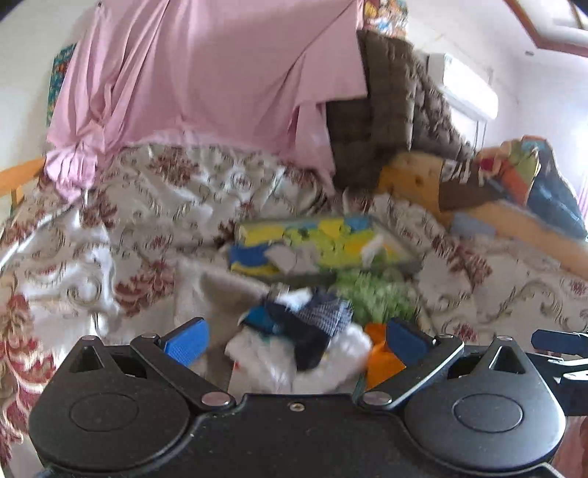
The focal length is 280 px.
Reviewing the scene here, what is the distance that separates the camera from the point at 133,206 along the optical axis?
0.534 m

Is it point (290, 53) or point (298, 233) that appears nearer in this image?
point (298, 233)

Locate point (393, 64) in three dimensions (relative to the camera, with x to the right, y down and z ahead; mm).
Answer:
(326, -644, 731)

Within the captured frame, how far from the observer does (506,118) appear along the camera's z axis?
6.077ft

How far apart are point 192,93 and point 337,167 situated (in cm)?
62.9

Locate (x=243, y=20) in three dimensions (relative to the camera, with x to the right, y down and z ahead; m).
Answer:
(-0.229, -0.997, 0.841)

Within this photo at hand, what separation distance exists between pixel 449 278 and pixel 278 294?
332 millimetres

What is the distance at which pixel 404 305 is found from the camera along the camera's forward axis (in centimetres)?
38.6

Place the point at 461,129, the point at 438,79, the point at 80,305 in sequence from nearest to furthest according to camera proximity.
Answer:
the point at 80,305
the point at 438,79
the point at 461,129

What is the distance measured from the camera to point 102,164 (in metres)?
0.672

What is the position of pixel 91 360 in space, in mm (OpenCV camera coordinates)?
(-72, 37, 71)

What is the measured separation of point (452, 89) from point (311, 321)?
1.836 m

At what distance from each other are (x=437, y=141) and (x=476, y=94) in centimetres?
126.5

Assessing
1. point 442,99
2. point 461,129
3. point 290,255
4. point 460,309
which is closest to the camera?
point 460,309

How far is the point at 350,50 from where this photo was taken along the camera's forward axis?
30.58 inches

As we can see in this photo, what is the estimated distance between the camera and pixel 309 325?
0.244 meters

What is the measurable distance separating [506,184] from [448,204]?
0.571ft

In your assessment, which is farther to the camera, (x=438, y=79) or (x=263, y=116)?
(x=438, y=79)

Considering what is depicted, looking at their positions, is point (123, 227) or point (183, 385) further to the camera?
point (123, 227)

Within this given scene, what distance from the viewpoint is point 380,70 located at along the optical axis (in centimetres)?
75.1

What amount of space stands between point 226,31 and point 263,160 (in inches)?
26.50

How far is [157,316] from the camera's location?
11.82 inches

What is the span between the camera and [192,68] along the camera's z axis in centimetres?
83.0
